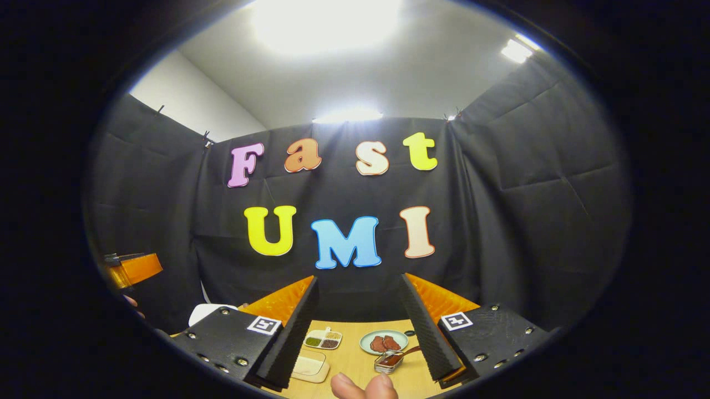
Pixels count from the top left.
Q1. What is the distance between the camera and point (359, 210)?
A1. Approximately 0.936 m.

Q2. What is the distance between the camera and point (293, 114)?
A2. Approximately 2.511 m.

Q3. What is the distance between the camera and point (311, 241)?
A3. Approximately 0.895 m.

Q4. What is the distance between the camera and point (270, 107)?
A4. Approximately 2.210 m.

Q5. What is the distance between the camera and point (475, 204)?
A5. Approximately 0.821 m.

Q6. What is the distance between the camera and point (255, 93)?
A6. Approximately 1.807 m.

